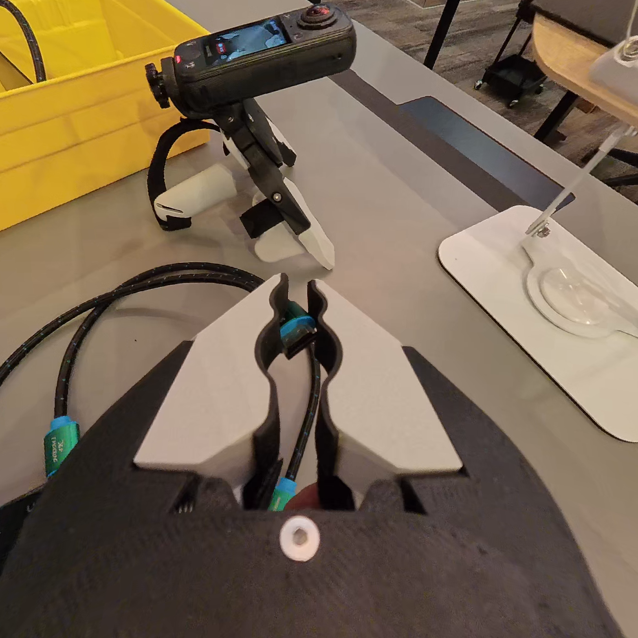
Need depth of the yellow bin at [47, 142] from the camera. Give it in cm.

24.0

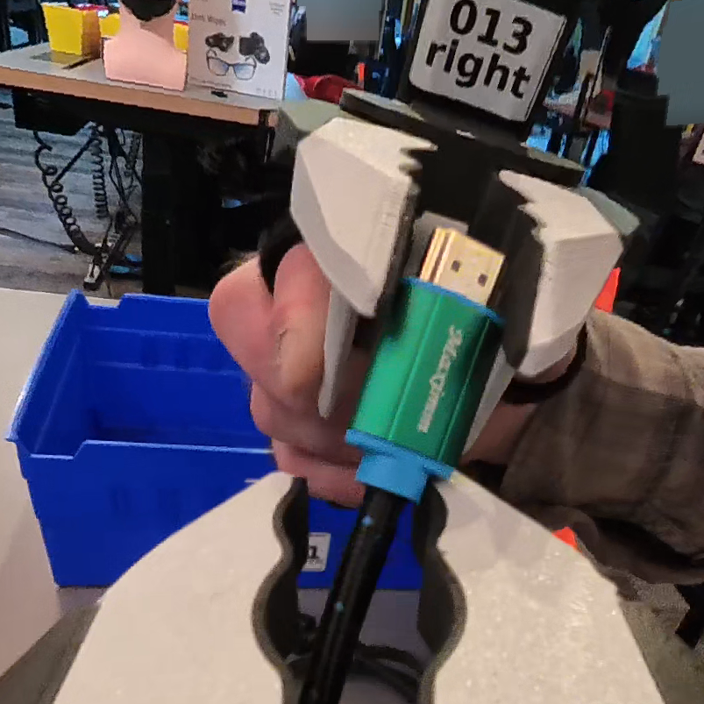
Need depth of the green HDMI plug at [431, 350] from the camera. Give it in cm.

11.0

